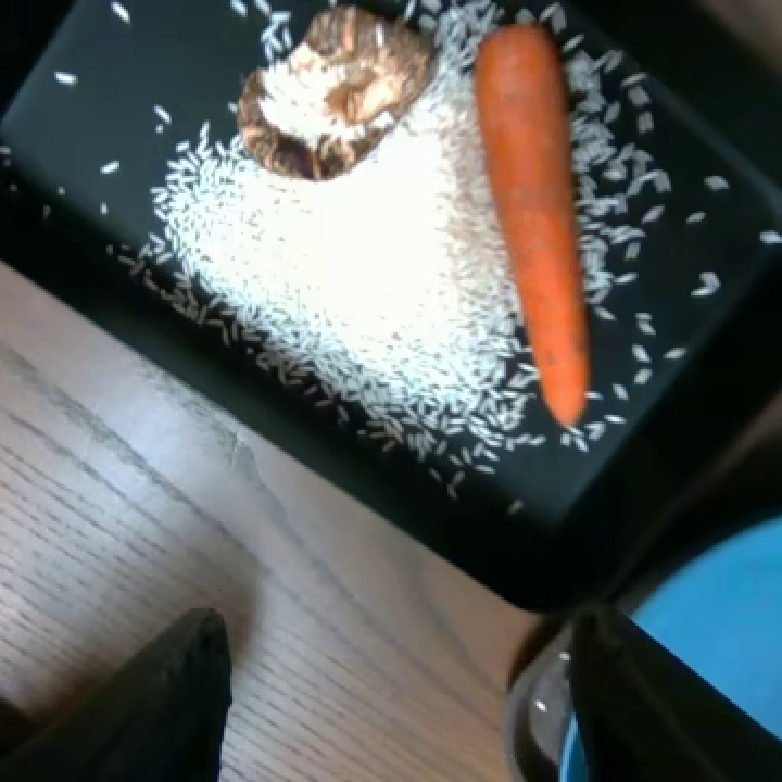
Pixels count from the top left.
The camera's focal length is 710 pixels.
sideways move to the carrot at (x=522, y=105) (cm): right 3.8
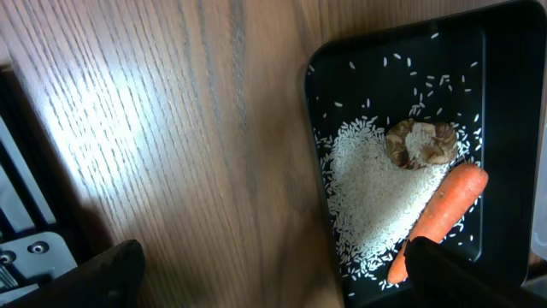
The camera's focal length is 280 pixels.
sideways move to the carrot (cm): right 16.3
